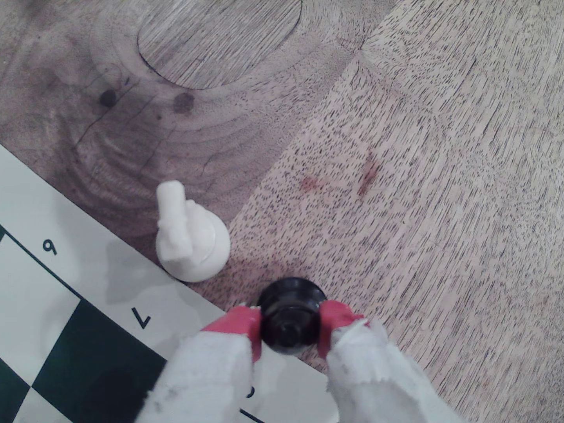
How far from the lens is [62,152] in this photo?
0.482 feet

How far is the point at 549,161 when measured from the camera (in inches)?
6.08

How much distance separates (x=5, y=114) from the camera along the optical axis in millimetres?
149

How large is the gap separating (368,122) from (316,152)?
2.1cm

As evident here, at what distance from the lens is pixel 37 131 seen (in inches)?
5.84

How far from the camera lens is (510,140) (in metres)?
0.155

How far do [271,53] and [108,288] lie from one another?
94 millimetres

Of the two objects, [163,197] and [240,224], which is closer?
[163,197]

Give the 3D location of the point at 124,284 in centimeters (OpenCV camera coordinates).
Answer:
(-4.7, 2.2, 13.7)

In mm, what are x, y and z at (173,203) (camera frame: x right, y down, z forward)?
(-24, -2, 108)

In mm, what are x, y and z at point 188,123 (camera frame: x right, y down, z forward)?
(-30, -28, 151)

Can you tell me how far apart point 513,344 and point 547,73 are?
0.111 m

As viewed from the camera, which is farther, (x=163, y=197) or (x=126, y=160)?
(x=126, y=160)

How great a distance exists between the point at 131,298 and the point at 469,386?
4.30 inches

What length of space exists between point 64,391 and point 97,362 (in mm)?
16

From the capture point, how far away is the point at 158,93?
15.3cm

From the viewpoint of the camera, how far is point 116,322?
135mm

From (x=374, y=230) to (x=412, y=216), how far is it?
0.044 feet

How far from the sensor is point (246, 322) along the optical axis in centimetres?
10.9

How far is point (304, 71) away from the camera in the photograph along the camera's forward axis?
157 millimetres

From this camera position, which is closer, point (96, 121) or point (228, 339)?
point (228, 339)
